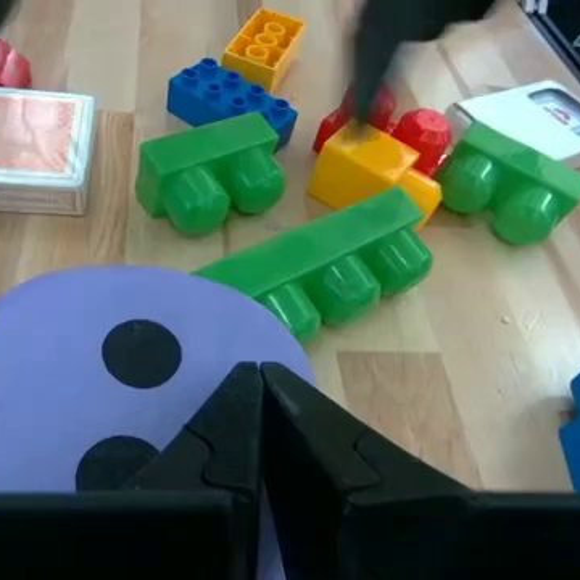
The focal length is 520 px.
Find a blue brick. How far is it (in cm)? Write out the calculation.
Pixel: (229, 99)
Opposite edges: (170, 83), (295, 121)
Size in the image = √((295 - 170)² + (121 - 83)²) = 131 px
Real size ≈ 6.8 cm
Distance = focal length × real size / size in the image = 520 × 6.8 / 131 = 27.0 cm
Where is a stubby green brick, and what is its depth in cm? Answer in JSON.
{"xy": [211, 169], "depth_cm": 22.9}
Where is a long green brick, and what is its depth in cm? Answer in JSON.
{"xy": [331, 269], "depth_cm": 20.3}
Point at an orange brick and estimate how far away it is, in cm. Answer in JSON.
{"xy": [263, 45], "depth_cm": 29.9}
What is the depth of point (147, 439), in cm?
10.0
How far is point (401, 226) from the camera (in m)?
0.22
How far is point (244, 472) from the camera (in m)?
0.06
